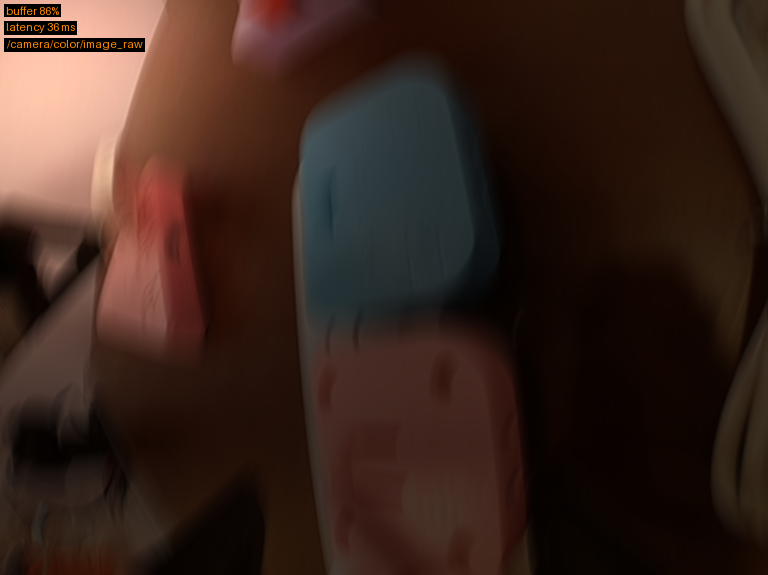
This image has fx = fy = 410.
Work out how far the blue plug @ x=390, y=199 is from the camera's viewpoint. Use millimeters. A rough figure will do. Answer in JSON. {"value_mm": 97}
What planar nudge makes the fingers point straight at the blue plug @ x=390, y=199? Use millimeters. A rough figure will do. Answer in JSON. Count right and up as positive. {"right_mm": -2, "up_mm": 67}
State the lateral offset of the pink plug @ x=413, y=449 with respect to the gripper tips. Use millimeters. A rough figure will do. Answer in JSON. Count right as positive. {"right_mm": 4}
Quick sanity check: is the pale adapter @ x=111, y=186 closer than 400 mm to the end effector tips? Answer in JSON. {"value": true}
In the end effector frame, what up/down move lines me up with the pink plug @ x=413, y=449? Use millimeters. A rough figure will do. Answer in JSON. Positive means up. {"up_mm": 18}
